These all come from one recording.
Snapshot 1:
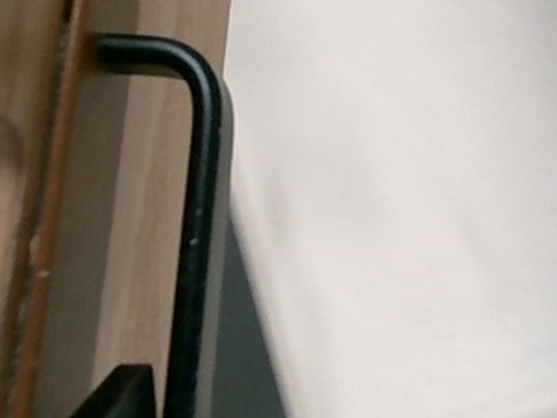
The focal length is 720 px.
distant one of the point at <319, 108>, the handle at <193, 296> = The point at <319, 108>
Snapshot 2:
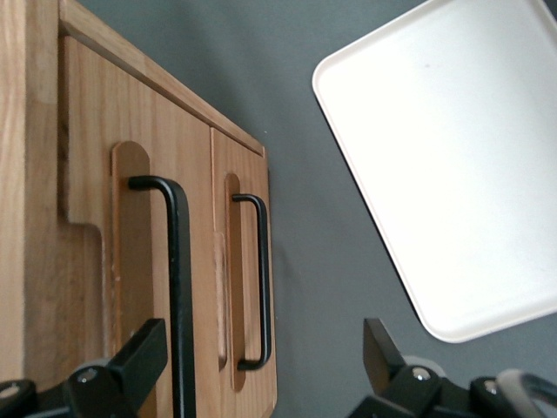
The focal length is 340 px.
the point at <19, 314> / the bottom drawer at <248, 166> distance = 0.282 meters
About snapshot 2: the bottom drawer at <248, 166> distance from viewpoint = 0.387 meters
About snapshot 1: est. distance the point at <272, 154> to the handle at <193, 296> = 0.297 meters
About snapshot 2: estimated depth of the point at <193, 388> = 0.187 meters
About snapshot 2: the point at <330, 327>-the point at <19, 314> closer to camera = The point at <19, 314>
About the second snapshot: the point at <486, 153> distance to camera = 0.392 meters
